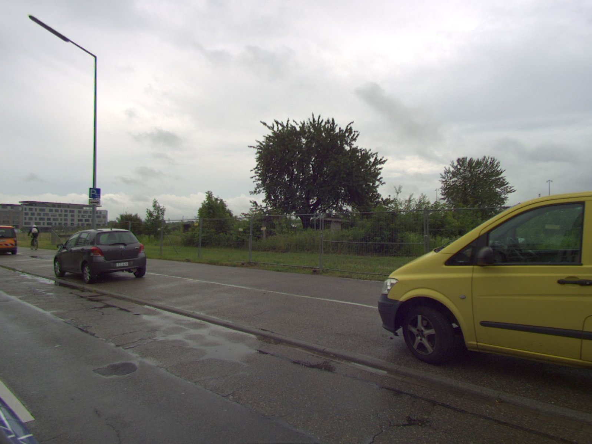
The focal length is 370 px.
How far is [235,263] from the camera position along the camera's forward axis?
14827mm

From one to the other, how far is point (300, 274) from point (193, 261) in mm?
6142

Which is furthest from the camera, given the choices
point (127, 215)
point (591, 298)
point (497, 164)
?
point (497, 164)

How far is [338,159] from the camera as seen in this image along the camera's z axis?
30.4 meters

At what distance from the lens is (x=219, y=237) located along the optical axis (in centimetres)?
2816

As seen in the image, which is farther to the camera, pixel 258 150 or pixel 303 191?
pixel 258 150

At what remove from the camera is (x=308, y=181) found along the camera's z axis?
3224 cm

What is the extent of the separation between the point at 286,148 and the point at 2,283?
79.3 feet

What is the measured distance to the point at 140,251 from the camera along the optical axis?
36.7 feet

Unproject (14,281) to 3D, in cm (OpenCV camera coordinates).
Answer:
(-858, 176, 1107)

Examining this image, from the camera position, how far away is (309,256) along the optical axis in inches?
769

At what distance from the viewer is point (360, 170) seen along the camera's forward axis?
32.4m

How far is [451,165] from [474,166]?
11.6 feet

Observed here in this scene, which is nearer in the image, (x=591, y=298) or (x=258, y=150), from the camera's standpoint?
(x=591, y=298)

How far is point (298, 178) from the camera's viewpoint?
102ft

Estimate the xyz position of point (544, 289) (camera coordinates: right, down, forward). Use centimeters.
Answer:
(230, 61, 348)

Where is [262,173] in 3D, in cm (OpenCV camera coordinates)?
(-294, -414, 3210)

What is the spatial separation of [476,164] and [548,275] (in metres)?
65.7

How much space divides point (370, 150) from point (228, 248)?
50.2ft

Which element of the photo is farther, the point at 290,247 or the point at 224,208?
the point at 224,208

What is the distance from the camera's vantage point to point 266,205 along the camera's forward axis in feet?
109

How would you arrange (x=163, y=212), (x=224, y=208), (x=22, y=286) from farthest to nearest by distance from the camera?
(x=163, y=212) > (x=224, y=208) > (x=22, y=286)

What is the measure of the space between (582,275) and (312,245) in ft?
60.7
